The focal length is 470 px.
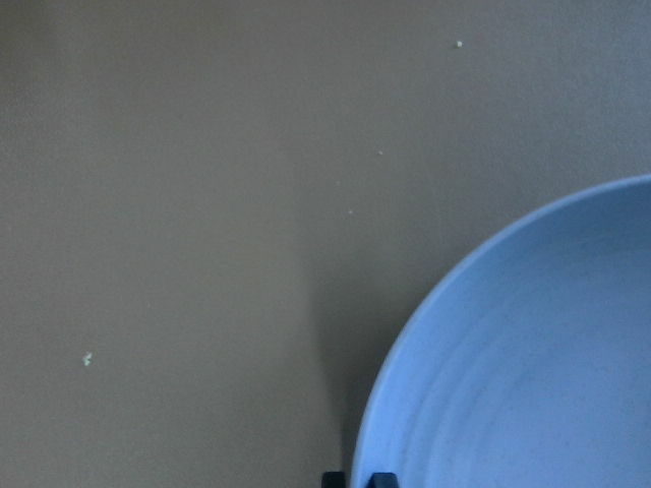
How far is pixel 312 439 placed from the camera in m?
0.163

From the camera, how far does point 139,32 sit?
17.0 centimetres

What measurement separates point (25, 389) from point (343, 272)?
0.381 feet

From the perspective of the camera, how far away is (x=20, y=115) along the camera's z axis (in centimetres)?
16.7

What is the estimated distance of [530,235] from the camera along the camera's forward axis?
15.7cm

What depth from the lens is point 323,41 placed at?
172mm

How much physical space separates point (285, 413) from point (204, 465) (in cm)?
3.2

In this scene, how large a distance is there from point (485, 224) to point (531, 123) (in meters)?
0.041

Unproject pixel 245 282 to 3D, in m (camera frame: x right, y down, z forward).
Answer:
(-0.028, 0.012, 0.166)

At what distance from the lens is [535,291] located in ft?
0.526

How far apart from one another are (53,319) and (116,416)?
1.57 inches

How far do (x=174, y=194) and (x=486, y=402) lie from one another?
13.0 centimetres

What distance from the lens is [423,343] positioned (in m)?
0.159

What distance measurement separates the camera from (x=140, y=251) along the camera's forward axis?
0.543 feet

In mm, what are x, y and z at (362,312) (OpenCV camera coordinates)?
(13, 23, 167)

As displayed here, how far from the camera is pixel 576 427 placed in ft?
0.527

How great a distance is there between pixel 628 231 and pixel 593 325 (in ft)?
0.111

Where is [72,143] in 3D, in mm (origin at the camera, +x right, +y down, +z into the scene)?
(-89, -36, 167)
